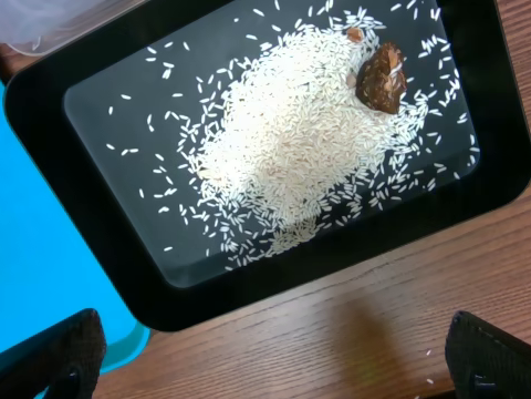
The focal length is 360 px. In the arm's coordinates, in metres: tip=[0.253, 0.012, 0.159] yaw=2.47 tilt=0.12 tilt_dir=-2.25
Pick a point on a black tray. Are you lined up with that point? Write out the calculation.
Black tray: at (44, 105)
Where the gripper would land: (274, 177)
Gap right in the picture: about -0.145 m
Gap up in the picture: about 0.049 m
Picture right, in the arm's axes = (cos(yaw), sin(yaw)) = (cos(2.47), sin(2.47)) = (-0.783, 0.622)
Picture up, in the arm's axes = (-sin(yaw), cos(yaw)) = (-0.622, -0.783)
Move = gap right * picture right + gap up * picture up = -0.145 * (-0.783, 0.622) + 0.049 * (-0.622, -0.783) = (0.083, -0.129) m
New position = tip + move = (0.253, 0.012) + (0.083, -0.129) = (0.336, -0.117) m
Distance to move = sqrt(0.083^2 + (-0.129)^2) = 0.153 m
Lined up (within 0.02 m)? 0.153 >= 0.02, so no
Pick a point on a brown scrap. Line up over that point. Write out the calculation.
Brown scrap: at (381, 77)
Where the gripper would land: (274, 177)
Gap right in the picture: about 0.060 m
Gap up in the picture: about 0.066 m
Picture right, in the arm's axes = (cos(yaw), sin(yaw)) = (cos(2.47), sin(2.47)) = (-0.783, 0.622)
Picture up, in the arm's axes = (-sin(yaw), cos(yaw)) = (-0.622, -0.783)
Move = gap right * picture right + gap up * picture up = 0.060 * (-0.783, 0.622) + 0.066 * (-0.622, -0.783) = (-0.088, -0.014) m
New position = tip + move = (0.253, 0.012) + (-0.088, -0.014) = (0.165, -0.002) m
Distance to move = sqrt((-0.088)^2 + (-0.014)^2) = 0.089 m
Lined up to begin with (within 0.02 m)? 0.089 >= 0.02, so no
